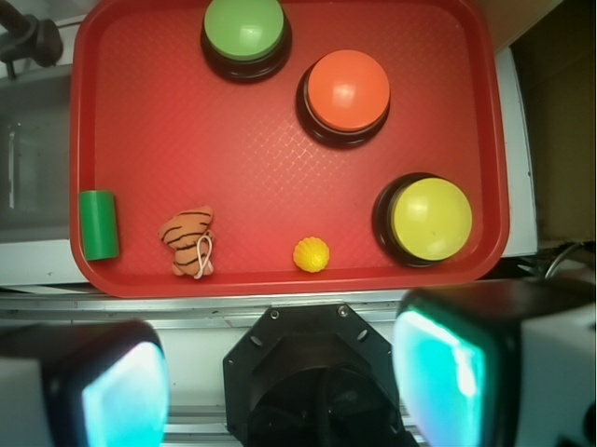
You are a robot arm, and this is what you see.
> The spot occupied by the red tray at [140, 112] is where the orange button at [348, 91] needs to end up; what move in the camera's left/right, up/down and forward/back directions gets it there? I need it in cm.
19.7 centimetres to the left; 0.4 centimetres down; 3.2 centimetres forward.
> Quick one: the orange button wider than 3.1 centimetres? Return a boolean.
True
